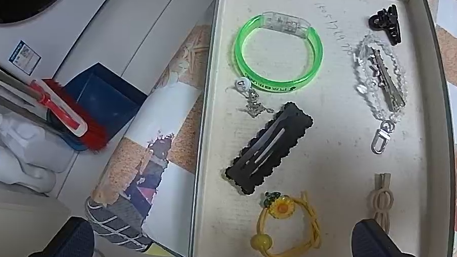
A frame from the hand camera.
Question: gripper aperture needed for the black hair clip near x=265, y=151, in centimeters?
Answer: 2.8

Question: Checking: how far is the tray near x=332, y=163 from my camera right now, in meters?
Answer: 0.244

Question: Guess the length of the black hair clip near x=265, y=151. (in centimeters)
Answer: 7.9

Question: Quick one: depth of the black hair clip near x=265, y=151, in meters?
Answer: 0.245

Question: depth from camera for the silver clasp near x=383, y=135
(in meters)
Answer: 0.246

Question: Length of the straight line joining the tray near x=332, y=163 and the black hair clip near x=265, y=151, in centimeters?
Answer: 5.8

